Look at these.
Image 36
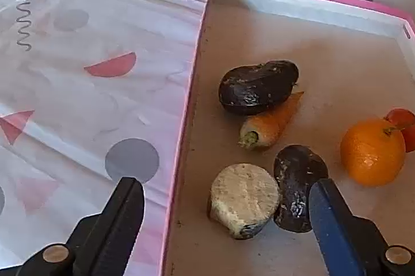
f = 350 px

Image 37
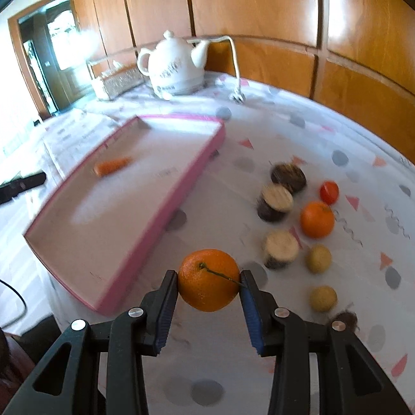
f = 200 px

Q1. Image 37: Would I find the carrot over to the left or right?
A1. Left

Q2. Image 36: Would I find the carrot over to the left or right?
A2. Right

